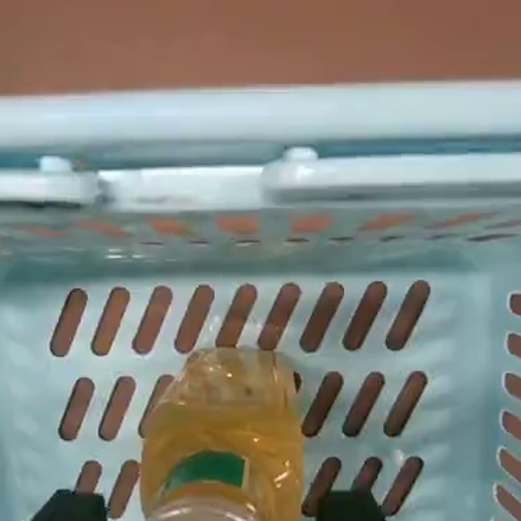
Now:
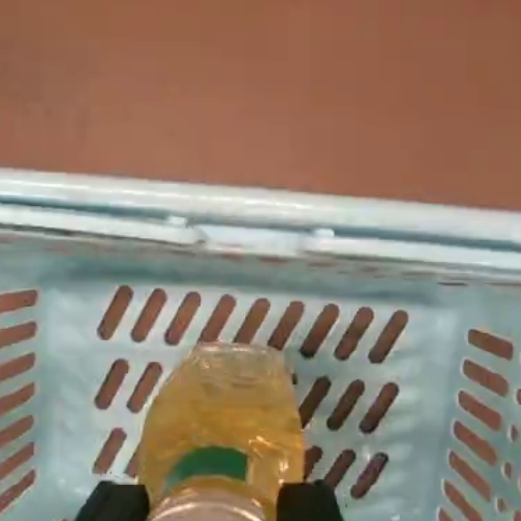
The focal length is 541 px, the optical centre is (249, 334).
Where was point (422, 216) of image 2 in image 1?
[469, 103]
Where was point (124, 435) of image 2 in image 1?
[99, 467]
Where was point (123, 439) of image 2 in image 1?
[98, 473]
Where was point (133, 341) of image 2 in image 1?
[95, 355]
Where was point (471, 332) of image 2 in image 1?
[515, 298]
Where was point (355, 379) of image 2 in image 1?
[372, 371]
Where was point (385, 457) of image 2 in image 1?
[419, 463]
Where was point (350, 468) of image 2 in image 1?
[378, 479]
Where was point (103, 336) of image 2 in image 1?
[58, 352]
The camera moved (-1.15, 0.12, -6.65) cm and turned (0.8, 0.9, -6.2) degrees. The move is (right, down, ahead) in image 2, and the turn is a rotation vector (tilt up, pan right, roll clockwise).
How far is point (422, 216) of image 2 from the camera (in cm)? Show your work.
Match in image 1: (469, 103)
Lens distortion: small
Corrected for the turn = (469, 103) rotated by (-0.8, -0.9, 6.2) degrees = (481, 138)
Shift in y = 138 - 216 = -78 px
Pixels from centre = 138 - 334 = -196 px
Depth = (focal length · move down - pixels from centre · move ahead) / shift = (541 · 0.12 - (-196) · (-6.65)) / (-78) = (64.92 - 1303.4) / (-78) = -1238.48 / (-78) = 15.9 cm
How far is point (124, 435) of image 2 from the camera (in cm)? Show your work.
Match in image 1: (99, 467)
Lens distortion: small
Corrected for the turn = (99, 467) rotated by (-0.8, -0.9, 6.2) degrees = (75, 458)
Shift in x = 75 - 124 = -49 px
Pixels from centre = 75 - 249 = -174 px
Depth = (focal length · move right - pixels from centre · move ahead) / shift = (541 · (-1.15) - (-174) · (-6.65)) / (-49) = (-622.15 - 1157.1) / (-49) = -1779.25 / (-49) = 36.3 cm
